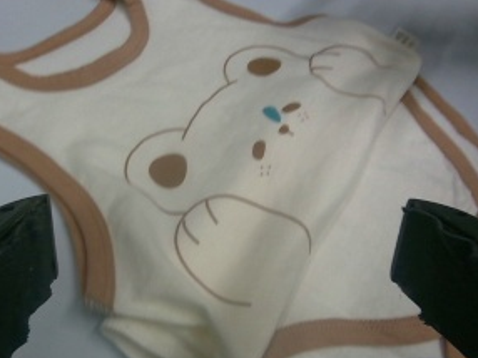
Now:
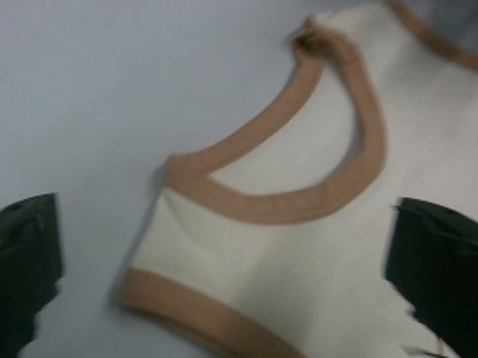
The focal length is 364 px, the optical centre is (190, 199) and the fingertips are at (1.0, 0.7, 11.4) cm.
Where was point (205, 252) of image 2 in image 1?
out of view
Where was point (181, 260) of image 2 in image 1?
out of view
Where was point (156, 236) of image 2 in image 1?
out of view
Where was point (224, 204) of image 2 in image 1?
[17, 79]
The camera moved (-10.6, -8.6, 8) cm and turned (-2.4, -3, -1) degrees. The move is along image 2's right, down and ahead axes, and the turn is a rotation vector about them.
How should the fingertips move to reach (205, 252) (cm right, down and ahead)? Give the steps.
Same point in image 1: out of view, so can't triangulate
Estimated depth ≈ 13.1 cm
Right of the camera = (x - centre x) · depth / focal length = (205 - 190) · 13.1 / 364 = 0.5 cm
Down from the camera = (y - centre y) · depth / focal length = (252 - 199) · 13.1 / 364 = 1.9 cm
Offset = (right, down, depth) - fingertips = (0.5, 1.9, 13.1) - (1.0, 0.7, 11.4) = (-0.5, 1.2, 1.7) cm
Between the fingers? maybe
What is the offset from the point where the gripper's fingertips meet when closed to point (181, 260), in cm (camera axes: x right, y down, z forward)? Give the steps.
Same point in image 1: out of view, so can't triangulate
Estimated depth ≈ 12.9 cm
Right of the camera = (x - centre x) · depth / focal length = (181 - 190) · 12.9 / 364 = -0.3 cm
Down from the camera = (y - centre y) · depth / focal length = (260 - 199) · 12.9 / 364 = 2.2 cm
Offset = (right, down, depth) - fingertips = (-0.3, 2.2, 12.9) - (1.0, 0.7, 11.4) = (-1.3, 1.5, 1.5) cm
Between the fingers? no
